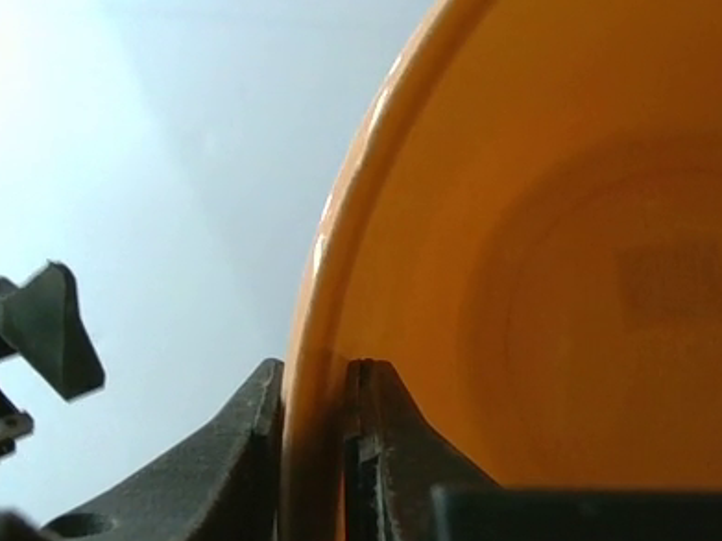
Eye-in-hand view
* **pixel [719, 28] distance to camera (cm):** 16.9
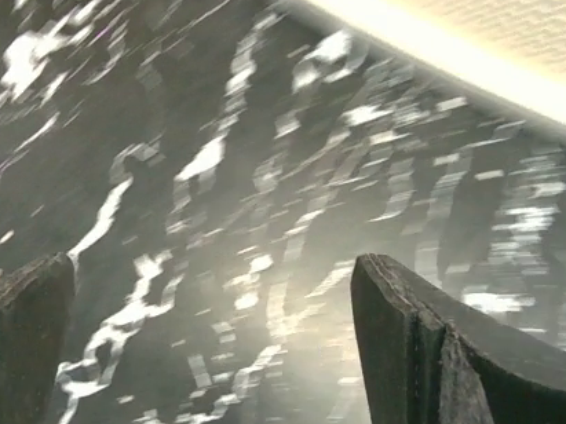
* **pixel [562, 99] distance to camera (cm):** 34.8
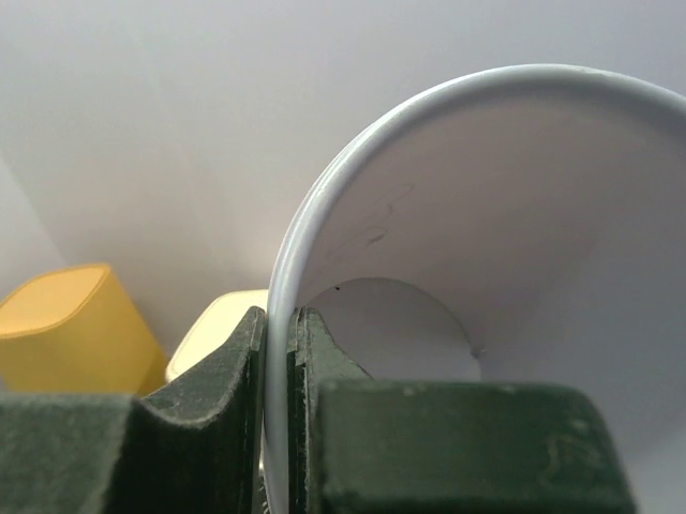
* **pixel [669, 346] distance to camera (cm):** 20.1
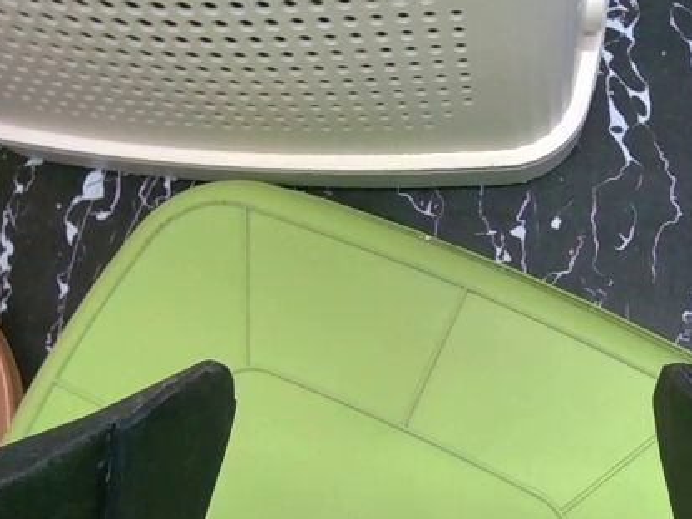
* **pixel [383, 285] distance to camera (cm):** 31.4
